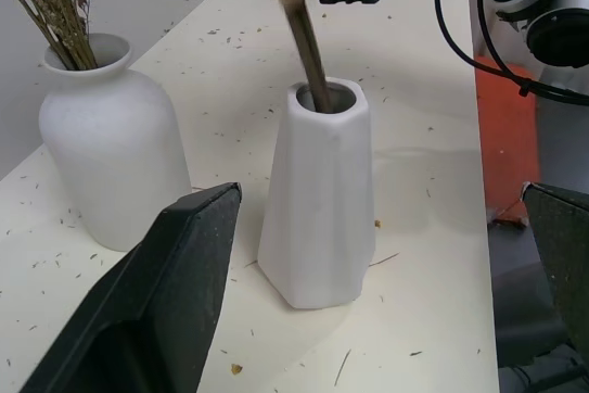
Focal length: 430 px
Hey, how wide's the faceted cone vase located at x=316, y=197? A rough figure will do.
6 centimetres
Depth to the rounded bottle vase located at x=104, y=155, please. A rough figure will do.
24 centimetres
What's the depth to the faceted cone vase located at x=316, y=197? A rough figure will do.
21 centimetres
